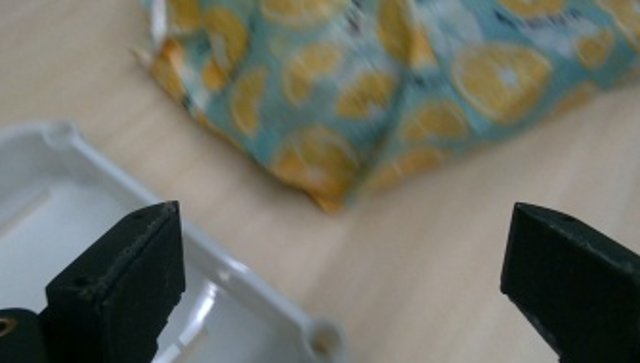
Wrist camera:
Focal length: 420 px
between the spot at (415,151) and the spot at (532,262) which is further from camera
For the spot at (415,151) versus the spot at (532,262), the deeper object is the spot at (415,151).

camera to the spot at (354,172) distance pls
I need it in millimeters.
The z-distance from the camera to the spot at (354,172) is 217 millimeters.

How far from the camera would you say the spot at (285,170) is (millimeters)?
Seen from the camera, the spot at (285,170) lies at a depth of 218 millimeters.

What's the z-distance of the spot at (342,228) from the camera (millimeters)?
From the look of it, the spot at (342,228) is 222 millimeters from the camera.

